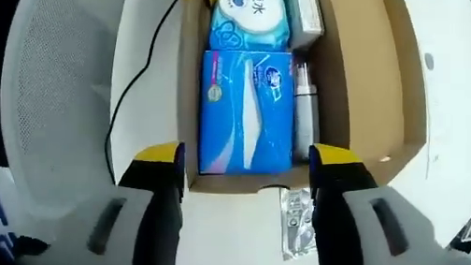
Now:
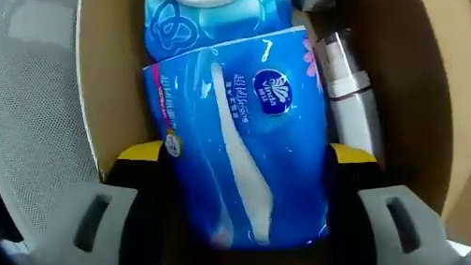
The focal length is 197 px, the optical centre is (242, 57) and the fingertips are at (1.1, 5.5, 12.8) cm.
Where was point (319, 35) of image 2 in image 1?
[296, 61]
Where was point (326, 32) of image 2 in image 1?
[300, 61]
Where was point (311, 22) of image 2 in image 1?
[294, 54]
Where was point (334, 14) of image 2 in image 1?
[306, 54]
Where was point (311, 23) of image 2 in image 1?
[294, 54]
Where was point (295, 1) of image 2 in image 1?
[289, 41]
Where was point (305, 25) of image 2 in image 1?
[291, 53]
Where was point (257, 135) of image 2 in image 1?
[262, 94]
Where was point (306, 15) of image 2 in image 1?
[292, 49]
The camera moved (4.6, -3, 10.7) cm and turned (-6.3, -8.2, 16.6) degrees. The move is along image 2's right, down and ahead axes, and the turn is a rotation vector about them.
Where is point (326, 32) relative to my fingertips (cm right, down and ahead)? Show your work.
In image 1: (300, 61)
Lens distortion: too large to triangulate
Depth by eye ≈ 13.7 cm
Right of the camera ≈ 6.3 cm
Down from the camera ≈ -1.9 cm
Offset = (right, down, depth) - fingertips = (6.3, -1.9, 13.7) - (1.1, 5.5, 12.8) = (5.2, -7.4, 0.9) cm
Between the fingers? no
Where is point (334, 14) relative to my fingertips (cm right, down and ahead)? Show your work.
In image 1: (306, 54)
Lens distortion: too large to triangulate
Depth by eye ≈ 13.5 cm
Right of the camera ≈ 6.9 cm
Down from the camera ≈ -3.3 cm
Offset = (right, down, depth) - fingertips = (6.9, -3.3, 13.5) - (1.1, 5.5, 12.8) = (5.8, -8.8, 0.7) cm
Between the fingers? no
